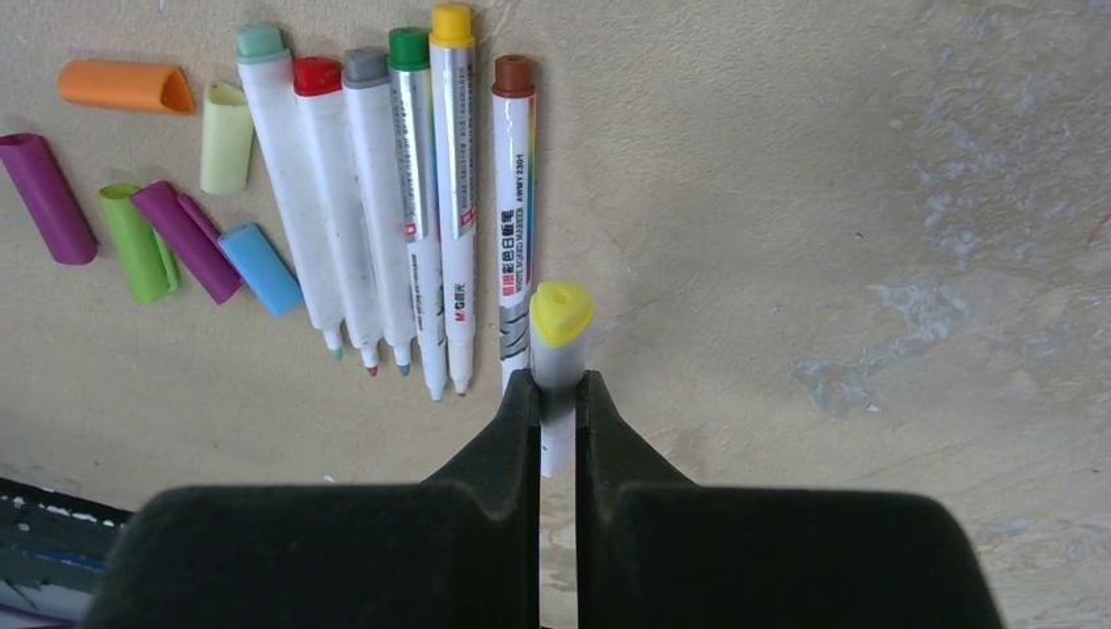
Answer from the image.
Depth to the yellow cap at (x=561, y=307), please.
12cm
